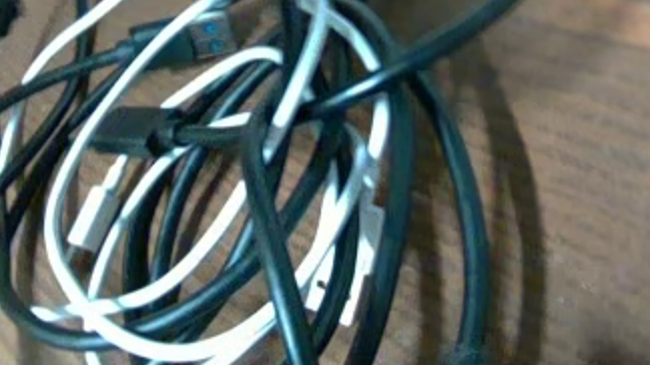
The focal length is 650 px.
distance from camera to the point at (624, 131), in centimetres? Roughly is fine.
I'd estimate 14 cm.
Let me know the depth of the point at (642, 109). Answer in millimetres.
Its depth is about 138 mm.
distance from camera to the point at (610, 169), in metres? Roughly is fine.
About 0.14 m from the camera.
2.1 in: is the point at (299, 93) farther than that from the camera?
Yes
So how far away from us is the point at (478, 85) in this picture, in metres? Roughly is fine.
Looks like 0.16 m.
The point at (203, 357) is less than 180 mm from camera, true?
Yes
